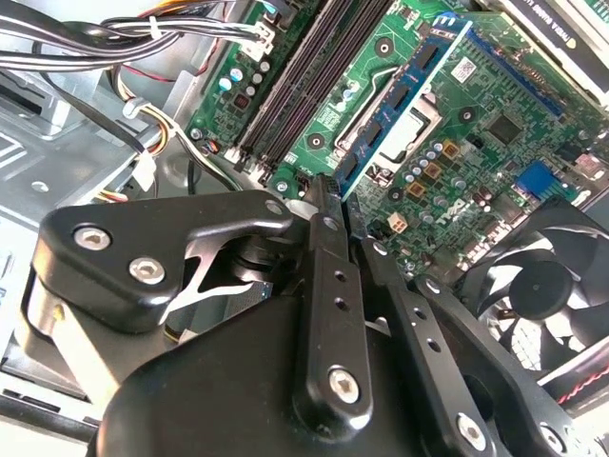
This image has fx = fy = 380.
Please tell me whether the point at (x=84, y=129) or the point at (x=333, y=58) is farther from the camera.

point at (x=333, y=58)

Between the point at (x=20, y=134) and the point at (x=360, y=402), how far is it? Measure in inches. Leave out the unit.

7.6

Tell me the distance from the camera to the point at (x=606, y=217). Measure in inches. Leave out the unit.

9.5

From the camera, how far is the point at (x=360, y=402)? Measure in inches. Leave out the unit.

2.5

